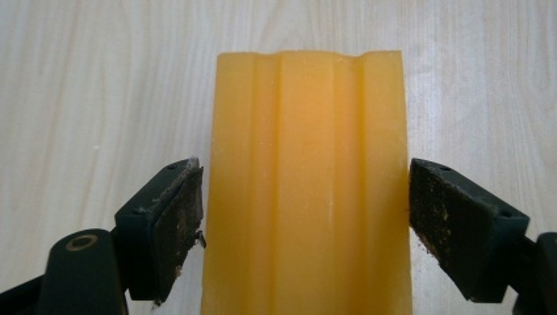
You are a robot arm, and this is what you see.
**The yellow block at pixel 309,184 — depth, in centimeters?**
About 10.2 centimeters

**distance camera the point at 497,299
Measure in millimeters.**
About 68 millimeters

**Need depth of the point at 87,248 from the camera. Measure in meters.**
About 0.061 meters

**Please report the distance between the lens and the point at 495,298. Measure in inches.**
About 2.7 inches

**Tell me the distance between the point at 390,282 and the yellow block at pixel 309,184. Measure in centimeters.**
About 4.3 centimeters

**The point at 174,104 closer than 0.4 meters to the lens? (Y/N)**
Y

